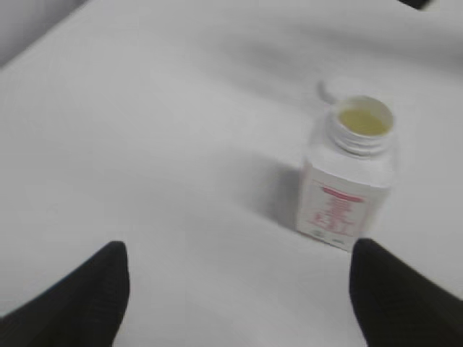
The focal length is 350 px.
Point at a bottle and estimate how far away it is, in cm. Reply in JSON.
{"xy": [348, 173], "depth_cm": 22.4}
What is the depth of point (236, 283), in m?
0.28
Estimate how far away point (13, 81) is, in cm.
41.0
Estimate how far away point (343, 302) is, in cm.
27.2
